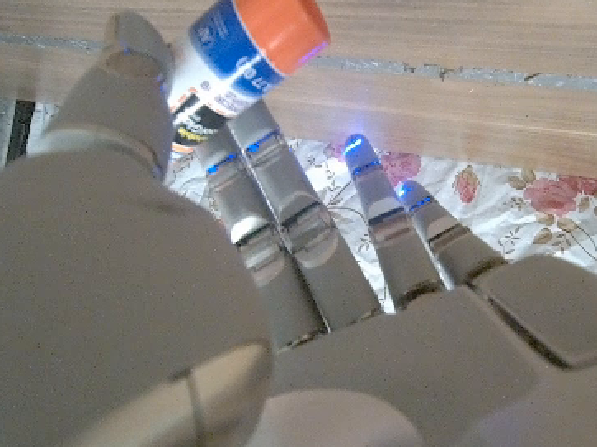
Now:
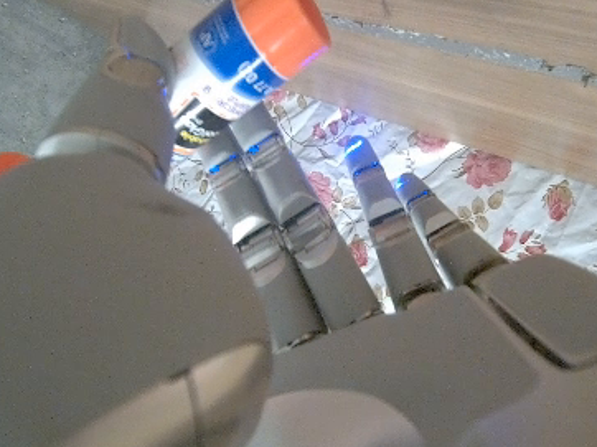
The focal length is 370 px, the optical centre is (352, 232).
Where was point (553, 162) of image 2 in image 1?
[455, 151]
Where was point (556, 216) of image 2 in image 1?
[467, 199]
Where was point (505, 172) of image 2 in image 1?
[416, 167]
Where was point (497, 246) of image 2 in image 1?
hidden
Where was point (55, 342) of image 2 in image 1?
on the gripper
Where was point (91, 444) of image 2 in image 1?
on the gripper
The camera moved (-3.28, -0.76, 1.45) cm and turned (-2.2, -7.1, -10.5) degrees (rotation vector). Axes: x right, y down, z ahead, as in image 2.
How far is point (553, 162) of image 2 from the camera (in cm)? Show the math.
Same point in image 1: (455, 151)
Lens distortion: small, but non-square pixels can throw off triangulation
Depth by eye: about 42.6 cm
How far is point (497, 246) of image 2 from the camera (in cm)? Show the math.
Same point in image 1: hidden, so can't triangulate
Depth by eye: about 47.6 cm
